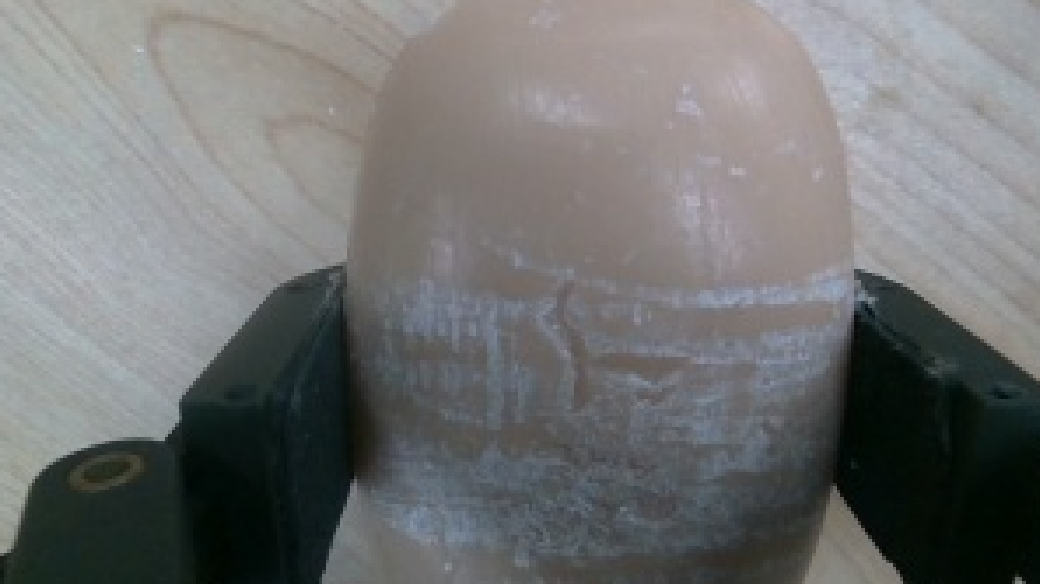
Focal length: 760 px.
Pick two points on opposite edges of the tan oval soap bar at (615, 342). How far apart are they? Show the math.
Actual size ≈ 5.4 cm
Opposite edges: (348, 342), (849, 342)
Apparent size = 849 - 348 = 501 px
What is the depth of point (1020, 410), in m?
0.068
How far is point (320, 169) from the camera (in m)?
0.115
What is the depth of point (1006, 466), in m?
0.069
